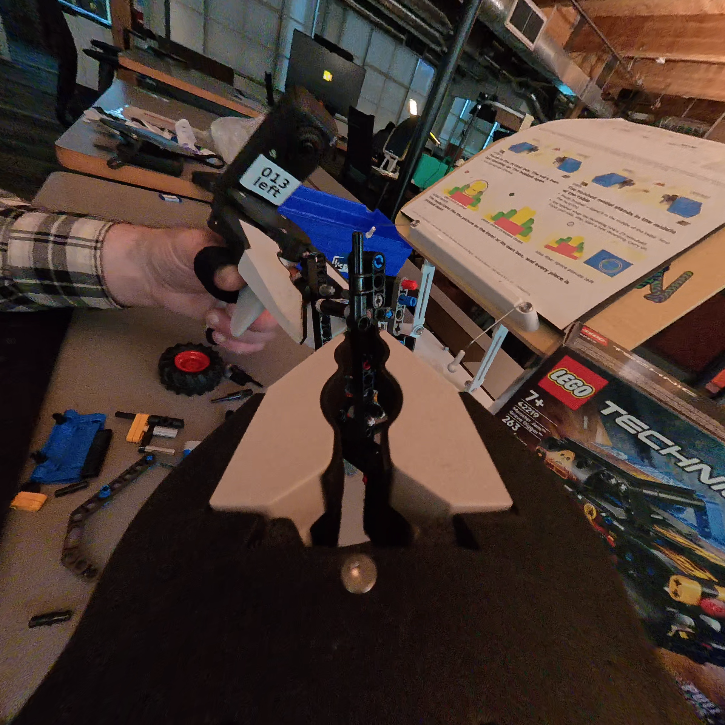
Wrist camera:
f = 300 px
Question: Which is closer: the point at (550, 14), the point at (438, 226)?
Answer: the point at (438, 226)

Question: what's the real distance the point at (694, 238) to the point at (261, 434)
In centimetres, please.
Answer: about 40.3 centimeters

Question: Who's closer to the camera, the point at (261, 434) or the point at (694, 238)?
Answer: the point at (261, 434)

